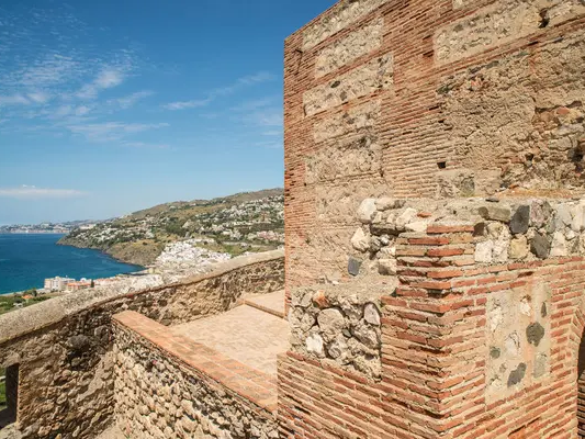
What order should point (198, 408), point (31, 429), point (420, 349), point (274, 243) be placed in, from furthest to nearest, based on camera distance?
point (274, 243)
point (31, 429)
point (198, 408)
point (420, 349)

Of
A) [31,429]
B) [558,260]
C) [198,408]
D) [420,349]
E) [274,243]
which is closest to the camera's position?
[420,349]

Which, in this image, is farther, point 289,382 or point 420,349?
point 289,382

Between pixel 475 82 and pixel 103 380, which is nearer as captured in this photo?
pixel 475 82

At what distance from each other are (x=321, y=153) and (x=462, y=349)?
581 centimetres

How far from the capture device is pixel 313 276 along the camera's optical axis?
7999 millimetres

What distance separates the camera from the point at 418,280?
2576mm

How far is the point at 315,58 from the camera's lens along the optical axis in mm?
8092

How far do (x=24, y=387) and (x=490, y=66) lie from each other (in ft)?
26.4

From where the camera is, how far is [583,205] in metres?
3.56

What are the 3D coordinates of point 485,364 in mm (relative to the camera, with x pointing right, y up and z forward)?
(1261, -948, 2676)

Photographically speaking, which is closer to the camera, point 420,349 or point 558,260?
point 420,349

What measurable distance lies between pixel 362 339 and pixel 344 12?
6.48m

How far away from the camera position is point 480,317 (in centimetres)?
263

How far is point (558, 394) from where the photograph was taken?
3.18m

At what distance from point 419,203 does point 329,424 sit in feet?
6.37

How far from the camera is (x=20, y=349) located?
20.8ft

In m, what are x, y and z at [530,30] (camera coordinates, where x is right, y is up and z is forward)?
(2.86, 2.27, 4.91)

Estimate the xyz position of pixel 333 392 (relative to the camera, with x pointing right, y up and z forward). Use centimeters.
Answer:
(31, -131, 315)

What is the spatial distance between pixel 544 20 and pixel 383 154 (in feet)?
8.85

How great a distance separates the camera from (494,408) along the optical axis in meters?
2.74

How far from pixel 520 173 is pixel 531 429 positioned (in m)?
3.09

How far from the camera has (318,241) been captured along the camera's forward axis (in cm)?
786
